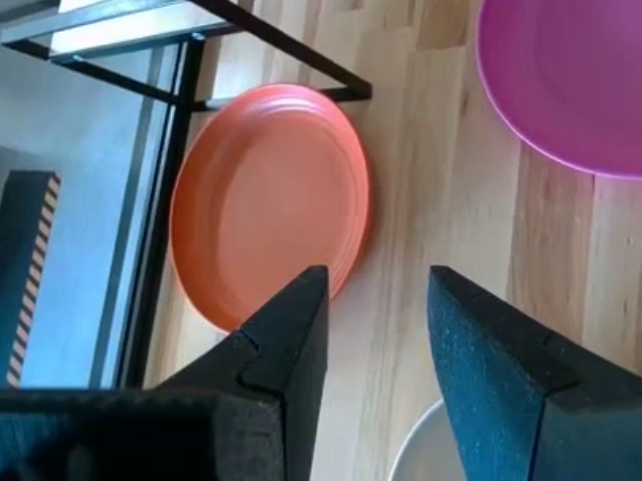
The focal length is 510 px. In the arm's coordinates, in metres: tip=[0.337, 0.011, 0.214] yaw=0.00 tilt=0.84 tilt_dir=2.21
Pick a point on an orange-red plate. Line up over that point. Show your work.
Orange-red plate: pixel (272, 187)
Where the gripper would land: (576, 327)
Offset right in the picture ≈ -0.217 m
Offset up in the picture ≈ 0.118 m
Picture right, in the arm's axes = (cos(yaw), sin(yaw)) = (cos(0.00), sin(0.00)) = (1.000, 0.000)
Picture up, in the arm's axes = (-sin(yaw), cos(yaw)) = (0.000, 1.000)
Move = offset right × picture right + offset up × picture up = -0.217 × (1.000, 0.000) + 0.118 × (0.000, 1.000) = (-0.217, 0.118) m
New position = tip + move = (0.337, 0.011) + (-0.217, 0.118) = (0.120, 0.129) m
Distance to move = √((-0.217)² + 0.118²) = 0.247 m
Lined up before moving (within 0.02 m)? 0.247 ≥ 0.02, so no
